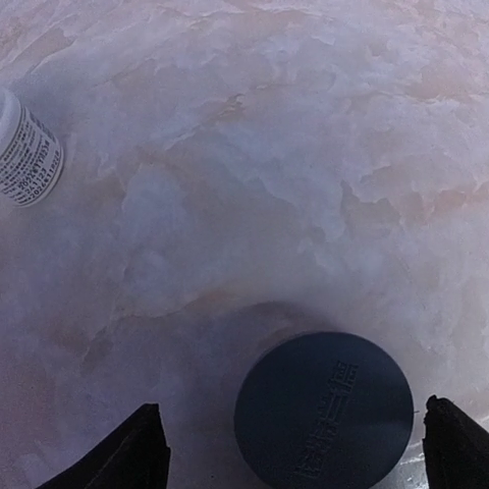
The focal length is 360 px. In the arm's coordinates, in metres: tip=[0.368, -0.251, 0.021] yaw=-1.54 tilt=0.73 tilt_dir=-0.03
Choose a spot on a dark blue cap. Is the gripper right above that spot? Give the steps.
Dark blue cap: at (322, 409)
Where the gripper would land: (294, 423)
Gap right in the picture ≈ 0.007 m
Gap up in the picture ≈ 0.006 m
Picture right, in the arm's axes = (cos(yaw), sin(yaw)) = (cos(-1.54), sin(-1.54)) = (0.031, -1.000)
Picture up, in the arm's axes = (-sin(yaw), cos(yaw)) = (1.000, 0.031)
Move = gap right × picture right + gap up × picture up = 0.007 × (0.031, -1.000) + 0.006 × (1.000, 0.031) = (0.006, -0.007) m
Target = tip + move = (0.368, -0.251) + (0.006, -0.007) = (0.374, -0.258) m
Length of the move = √(0.006² + (-0.007)²) = 0.009 m
Lined up (within 0.02 m)? 0.009 < 0.02, so yes
